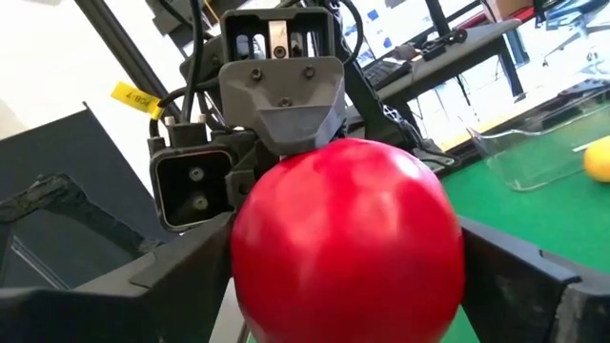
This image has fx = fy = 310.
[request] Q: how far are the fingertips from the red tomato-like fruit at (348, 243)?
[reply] 3.9 cm
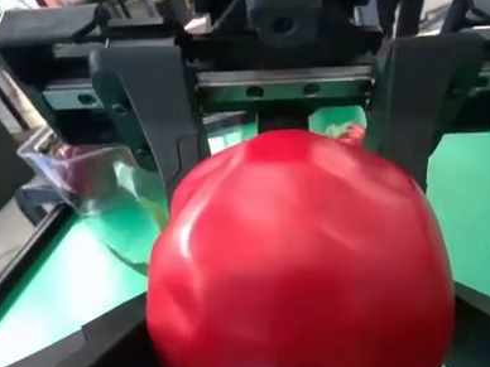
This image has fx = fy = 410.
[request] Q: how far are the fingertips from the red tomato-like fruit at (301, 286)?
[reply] 4.1 cm
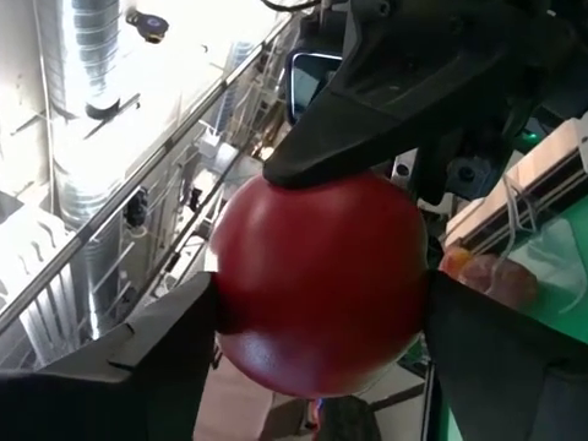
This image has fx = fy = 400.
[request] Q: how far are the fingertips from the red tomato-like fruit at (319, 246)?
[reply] 2.1 cm
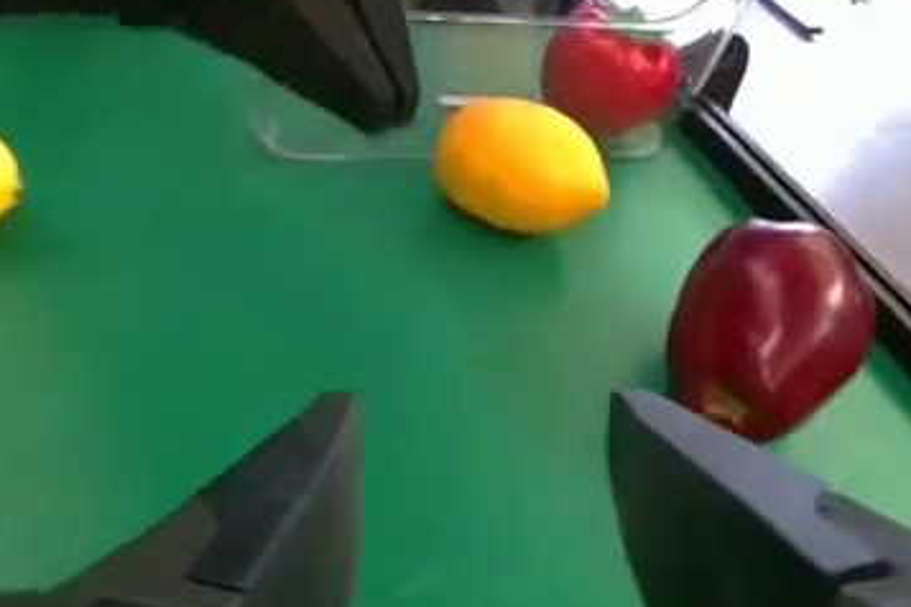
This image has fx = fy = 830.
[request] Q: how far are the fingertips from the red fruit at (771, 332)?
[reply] 21.0 cm
